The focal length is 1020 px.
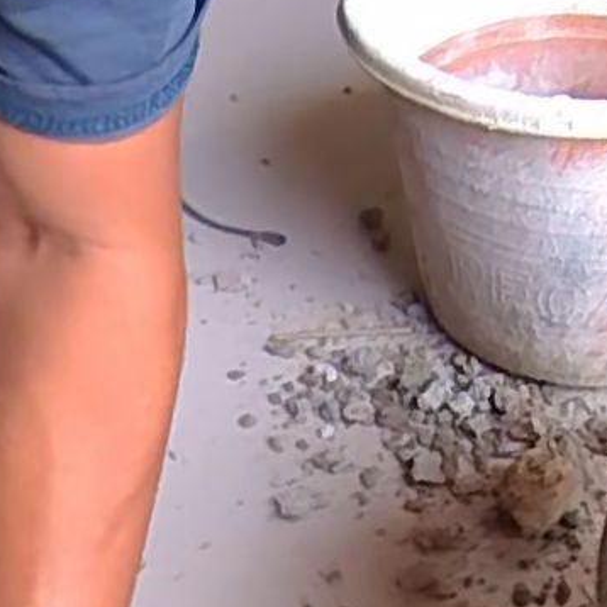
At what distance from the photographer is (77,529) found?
0.37 meters

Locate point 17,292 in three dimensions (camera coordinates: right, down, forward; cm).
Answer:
(-9.9, -0.3, 36.9)

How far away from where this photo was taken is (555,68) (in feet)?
2.14

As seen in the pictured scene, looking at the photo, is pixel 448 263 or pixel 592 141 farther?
pixel 448 263

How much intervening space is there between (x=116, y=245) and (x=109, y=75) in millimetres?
63

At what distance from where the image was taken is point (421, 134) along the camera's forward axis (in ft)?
1.59

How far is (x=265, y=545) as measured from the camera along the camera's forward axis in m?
0.48

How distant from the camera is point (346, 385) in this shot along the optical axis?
56.8 cm

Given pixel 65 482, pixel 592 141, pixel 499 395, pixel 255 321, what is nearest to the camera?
pixel 65 482

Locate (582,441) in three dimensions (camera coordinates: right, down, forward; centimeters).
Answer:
(15.0, 7.4, 53.5)

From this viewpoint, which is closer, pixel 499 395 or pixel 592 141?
pixel 592 141

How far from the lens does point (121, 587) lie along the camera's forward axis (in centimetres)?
38.6

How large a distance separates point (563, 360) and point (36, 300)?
0.957 feet

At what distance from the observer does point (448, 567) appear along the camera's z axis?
477 millimetres

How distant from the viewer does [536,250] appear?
1.594 ft

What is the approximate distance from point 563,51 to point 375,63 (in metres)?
0.24

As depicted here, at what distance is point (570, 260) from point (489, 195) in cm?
5.2

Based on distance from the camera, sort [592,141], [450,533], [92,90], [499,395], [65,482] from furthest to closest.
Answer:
[499,395], [450,533], [592,141], [65,482], [92,90]

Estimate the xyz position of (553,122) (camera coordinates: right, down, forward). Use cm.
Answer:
(10.2, -7.4, 41.3)

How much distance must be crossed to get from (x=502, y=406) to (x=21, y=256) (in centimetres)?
28.4

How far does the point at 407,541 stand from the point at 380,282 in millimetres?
201

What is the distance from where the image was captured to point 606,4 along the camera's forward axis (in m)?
0.64

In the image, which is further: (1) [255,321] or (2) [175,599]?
(1) [255,321]
